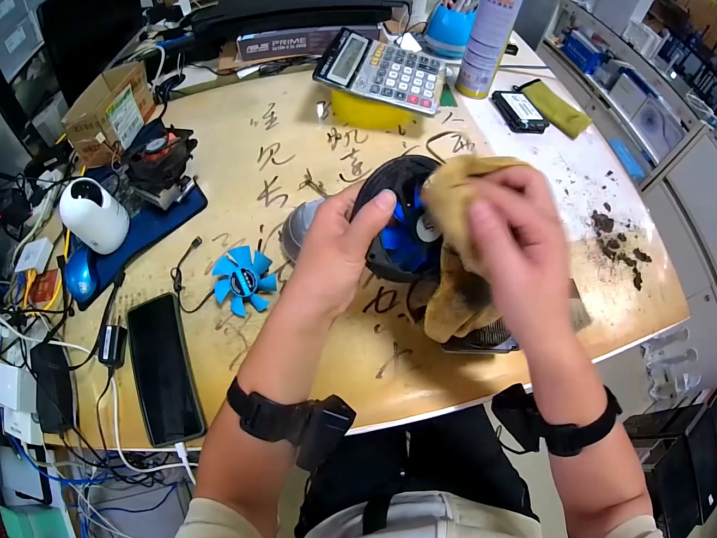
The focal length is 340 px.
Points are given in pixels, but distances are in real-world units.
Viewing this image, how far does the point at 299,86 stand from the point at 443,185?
45.3 cm

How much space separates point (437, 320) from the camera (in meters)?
0.278

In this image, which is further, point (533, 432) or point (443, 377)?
point (443, 377)

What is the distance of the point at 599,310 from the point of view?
356 millimetres

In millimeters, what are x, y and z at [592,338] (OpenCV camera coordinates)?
(291, 84, 339)

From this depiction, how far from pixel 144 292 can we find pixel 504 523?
1.834 feet

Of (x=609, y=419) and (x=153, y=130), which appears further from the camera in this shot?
(x=153, y=130)

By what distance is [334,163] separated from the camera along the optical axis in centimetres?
44.3

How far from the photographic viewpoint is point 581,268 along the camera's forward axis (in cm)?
38.5

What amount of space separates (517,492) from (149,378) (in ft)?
2.635

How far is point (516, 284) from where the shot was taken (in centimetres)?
18.5

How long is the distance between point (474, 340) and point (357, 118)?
362 mm

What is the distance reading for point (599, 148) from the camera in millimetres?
487

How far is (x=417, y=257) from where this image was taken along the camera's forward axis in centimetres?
26.3

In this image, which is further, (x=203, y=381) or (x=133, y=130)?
(x=133, y=130)

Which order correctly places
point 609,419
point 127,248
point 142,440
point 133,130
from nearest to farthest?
point 609,419, point 142,440, point 127,248, point 133,130

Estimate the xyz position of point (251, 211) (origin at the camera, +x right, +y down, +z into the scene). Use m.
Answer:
(-0.138, -0.074, 0.412)

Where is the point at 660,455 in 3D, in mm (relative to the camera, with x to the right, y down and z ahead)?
(803, 502, 513)

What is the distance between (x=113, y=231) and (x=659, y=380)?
1779 millimetres

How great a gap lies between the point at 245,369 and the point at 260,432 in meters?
0.053

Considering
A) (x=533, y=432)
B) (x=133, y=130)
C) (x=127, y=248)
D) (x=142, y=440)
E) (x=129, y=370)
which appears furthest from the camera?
(x=133, y=130)

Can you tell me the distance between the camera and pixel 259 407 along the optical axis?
238 millimetres

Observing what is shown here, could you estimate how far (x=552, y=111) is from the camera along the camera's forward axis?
50.8cm
